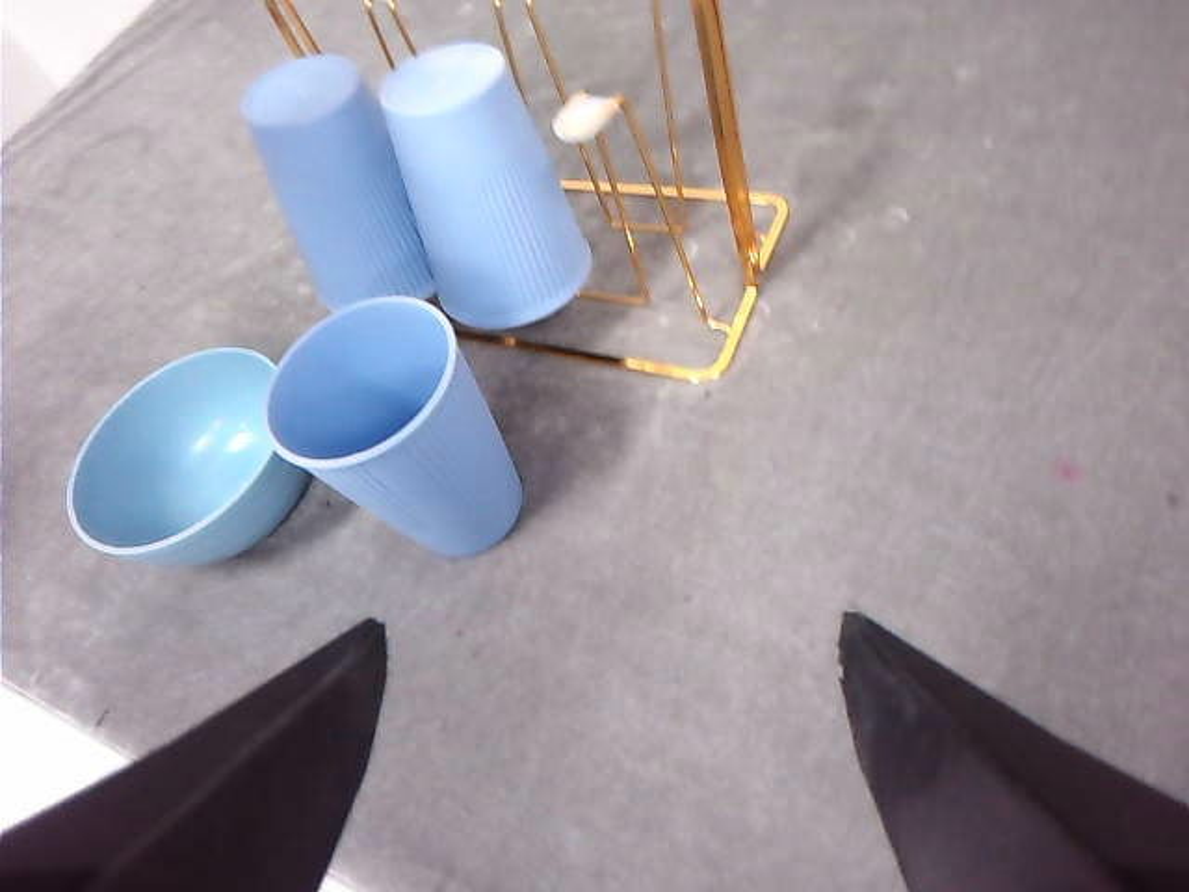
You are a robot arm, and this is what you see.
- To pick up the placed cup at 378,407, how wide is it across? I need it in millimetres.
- My estimate is 72 mm.
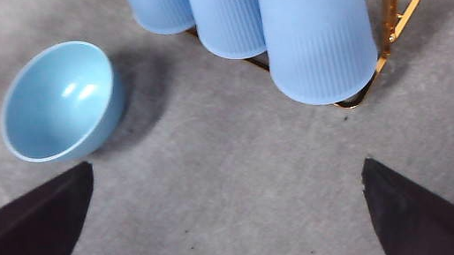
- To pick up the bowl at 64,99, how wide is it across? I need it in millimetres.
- My estimate is 117 mm.
